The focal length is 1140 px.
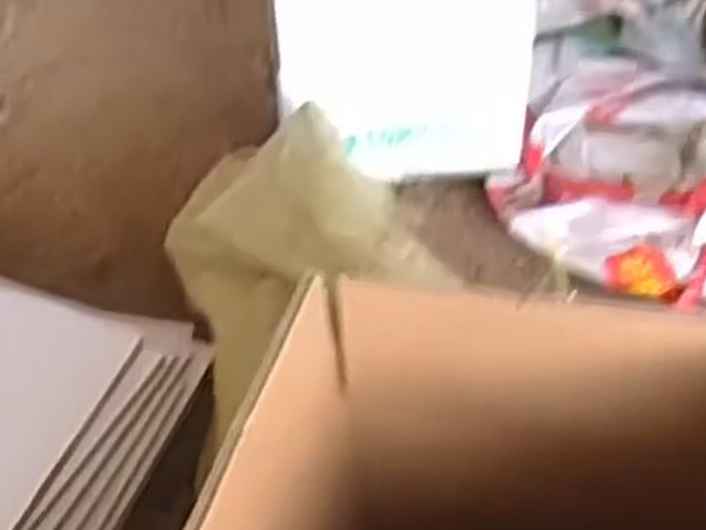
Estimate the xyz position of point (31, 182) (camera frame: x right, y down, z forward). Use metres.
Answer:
(-0.339, -0.087, 1.204)

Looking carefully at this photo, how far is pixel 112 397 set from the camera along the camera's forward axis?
35.24 inches

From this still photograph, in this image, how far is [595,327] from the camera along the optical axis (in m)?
0.607

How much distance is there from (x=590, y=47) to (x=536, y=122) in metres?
0.152

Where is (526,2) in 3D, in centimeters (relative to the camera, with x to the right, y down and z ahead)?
(16.1, -24.4, 104.1)

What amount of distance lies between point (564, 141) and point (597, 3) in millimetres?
179

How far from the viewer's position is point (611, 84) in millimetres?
1260

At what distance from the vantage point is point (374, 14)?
3.357 ft

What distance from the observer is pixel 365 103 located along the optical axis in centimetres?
108.3

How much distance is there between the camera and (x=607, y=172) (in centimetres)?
118.9

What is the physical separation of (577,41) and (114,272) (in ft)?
1.962

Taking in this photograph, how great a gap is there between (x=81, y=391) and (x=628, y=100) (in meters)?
0.667

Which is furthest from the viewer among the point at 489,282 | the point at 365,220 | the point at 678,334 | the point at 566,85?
the point at 566,85

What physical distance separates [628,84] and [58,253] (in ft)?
2.101

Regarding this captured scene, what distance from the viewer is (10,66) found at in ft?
4.342

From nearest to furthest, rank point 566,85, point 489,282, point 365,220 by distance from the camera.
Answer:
point 365,220 → point 489,282 → point 566,85

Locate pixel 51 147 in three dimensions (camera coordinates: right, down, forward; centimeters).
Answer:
(-32.7, -12.8, 123.7)

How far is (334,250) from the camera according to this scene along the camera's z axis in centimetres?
97.9

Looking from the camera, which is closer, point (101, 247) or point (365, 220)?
point (365, 220)

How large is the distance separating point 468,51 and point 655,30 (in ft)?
1.094

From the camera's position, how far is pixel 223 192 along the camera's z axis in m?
1.051

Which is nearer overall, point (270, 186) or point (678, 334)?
point (678, 334)

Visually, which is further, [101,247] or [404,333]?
[101,247]
